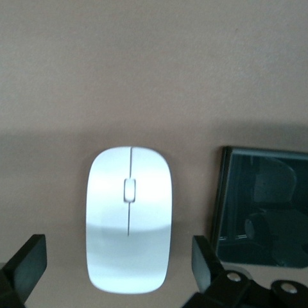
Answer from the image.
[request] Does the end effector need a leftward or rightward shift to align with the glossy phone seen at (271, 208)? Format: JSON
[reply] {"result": "right"}
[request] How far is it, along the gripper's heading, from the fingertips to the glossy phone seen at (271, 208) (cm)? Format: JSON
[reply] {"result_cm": 0.6}
